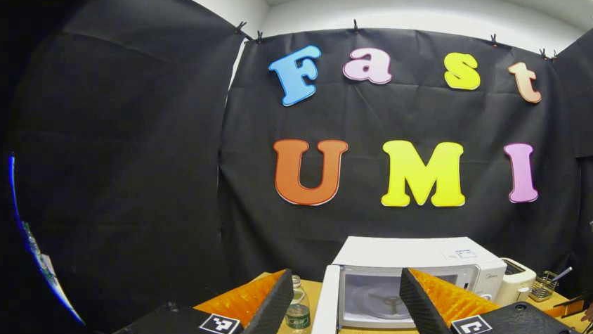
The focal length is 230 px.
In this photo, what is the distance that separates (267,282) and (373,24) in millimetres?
1323

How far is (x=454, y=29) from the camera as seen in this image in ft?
2.514

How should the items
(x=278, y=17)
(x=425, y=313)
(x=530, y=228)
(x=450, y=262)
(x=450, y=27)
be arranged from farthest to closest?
1. (x=278, y=17)
2. (x=450, y=27)
3. (x=530, y=228)
4. (x=450, y=262)
5. (x=425, y=313)

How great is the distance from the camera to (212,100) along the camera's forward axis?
89.0 centimetres

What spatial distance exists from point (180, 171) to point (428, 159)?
955 mm

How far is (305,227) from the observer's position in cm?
84.0

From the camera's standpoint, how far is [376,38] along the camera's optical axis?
88.9cm

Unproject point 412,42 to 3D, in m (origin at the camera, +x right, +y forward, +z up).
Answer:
(0.506, 0.822, 0.698)

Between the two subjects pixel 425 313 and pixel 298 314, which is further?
pixel 298 314

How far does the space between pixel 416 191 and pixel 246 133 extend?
29.01 inches

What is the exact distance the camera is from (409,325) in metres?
0.357

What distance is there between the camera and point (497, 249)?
56.3 centimetres

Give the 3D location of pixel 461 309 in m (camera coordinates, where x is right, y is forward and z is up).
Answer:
(0.071, 0.063, -0.078)

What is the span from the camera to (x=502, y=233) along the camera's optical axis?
0.566 metres

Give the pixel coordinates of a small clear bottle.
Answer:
(297, 315)

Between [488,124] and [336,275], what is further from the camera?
[488,124]

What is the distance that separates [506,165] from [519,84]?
51.7 centimetres

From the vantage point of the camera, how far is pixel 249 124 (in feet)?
3.109
